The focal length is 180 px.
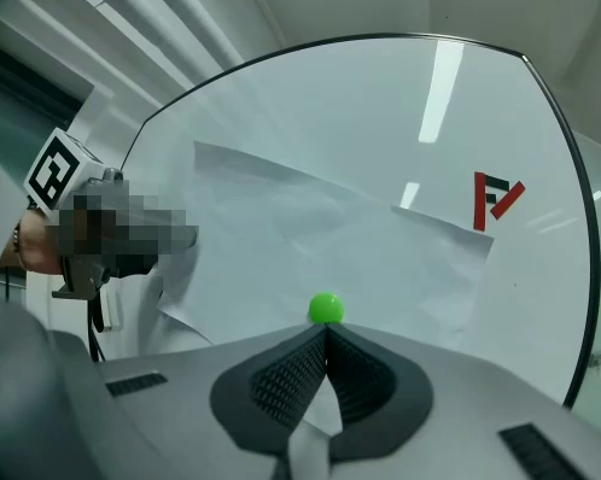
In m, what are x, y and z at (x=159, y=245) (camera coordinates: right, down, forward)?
(-0.135, 0.007, 0.157)

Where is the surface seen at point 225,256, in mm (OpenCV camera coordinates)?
(-87, 19, 208)

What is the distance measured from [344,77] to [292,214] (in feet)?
0.708

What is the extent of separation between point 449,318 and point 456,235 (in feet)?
0.226

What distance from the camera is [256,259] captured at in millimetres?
191

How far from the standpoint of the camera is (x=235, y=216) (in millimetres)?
208

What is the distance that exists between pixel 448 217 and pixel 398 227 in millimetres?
45

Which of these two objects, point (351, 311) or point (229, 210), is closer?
point (351, 311)

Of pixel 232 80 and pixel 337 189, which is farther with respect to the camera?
pixel 232 80

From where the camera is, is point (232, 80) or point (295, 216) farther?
point (232, 80)

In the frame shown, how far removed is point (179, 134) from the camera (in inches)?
13.95

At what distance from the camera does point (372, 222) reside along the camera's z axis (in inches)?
5.94

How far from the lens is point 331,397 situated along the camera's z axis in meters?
0.134

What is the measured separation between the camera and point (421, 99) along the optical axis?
150 millimetres

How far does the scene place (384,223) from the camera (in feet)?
0.480

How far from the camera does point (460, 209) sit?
0.121 metres

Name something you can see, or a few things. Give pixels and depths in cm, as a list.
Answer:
- paper (324,234): 16.7 cm
